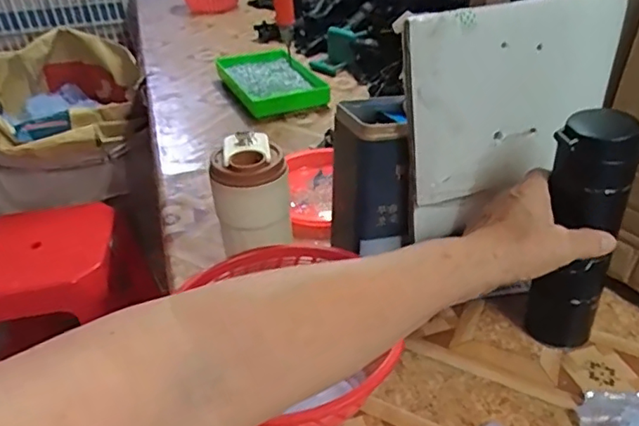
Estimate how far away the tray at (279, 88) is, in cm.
108.1
